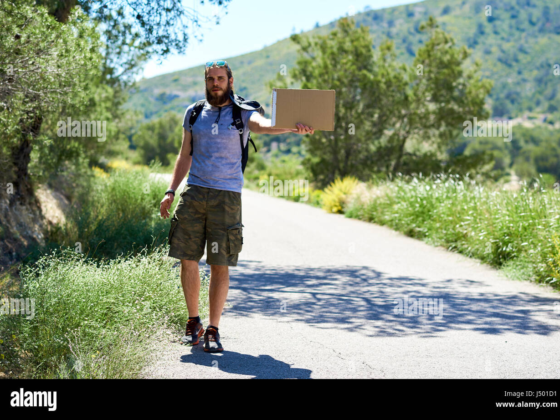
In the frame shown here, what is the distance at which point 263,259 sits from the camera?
1034 centimetres

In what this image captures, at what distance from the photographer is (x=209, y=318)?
4937 mm

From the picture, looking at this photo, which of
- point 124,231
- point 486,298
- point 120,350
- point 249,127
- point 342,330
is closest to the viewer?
point 120,350

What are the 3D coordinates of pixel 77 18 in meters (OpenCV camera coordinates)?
(-2.73, -2.57, 8.32)

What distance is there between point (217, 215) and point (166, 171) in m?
18.3

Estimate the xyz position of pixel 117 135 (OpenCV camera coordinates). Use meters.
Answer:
(-6.50, -2.99, 24.78)

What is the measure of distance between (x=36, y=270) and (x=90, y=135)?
10.3 m

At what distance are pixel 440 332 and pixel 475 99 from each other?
30.6 metres

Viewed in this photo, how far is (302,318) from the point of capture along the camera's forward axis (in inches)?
246

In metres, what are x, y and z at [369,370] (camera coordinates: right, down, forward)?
(0.65, 1.17, 4.49)

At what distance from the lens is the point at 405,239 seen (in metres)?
13.3

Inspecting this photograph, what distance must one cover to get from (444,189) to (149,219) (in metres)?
6.60

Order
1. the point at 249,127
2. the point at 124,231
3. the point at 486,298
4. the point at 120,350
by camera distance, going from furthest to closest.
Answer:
the point at 124,231 → the point at 486,298 → the point at 249,127 → the point at 120,350

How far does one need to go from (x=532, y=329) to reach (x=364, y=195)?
1265 cm

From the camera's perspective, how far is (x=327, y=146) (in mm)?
31439

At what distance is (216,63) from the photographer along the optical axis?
480cm

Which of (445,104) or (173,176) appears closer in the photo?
(173,176)

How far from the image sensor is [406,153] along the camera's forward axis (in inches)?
1343

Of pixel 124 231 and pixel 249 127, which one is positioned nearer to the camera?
pixel 249 127

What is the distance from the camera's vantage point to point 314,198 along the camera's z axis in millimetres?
26179

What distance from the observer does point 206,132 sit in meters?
4.77

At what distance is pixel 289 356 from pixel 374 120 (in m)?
28.4

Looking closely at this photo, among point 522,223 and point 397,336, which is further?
point 522,223
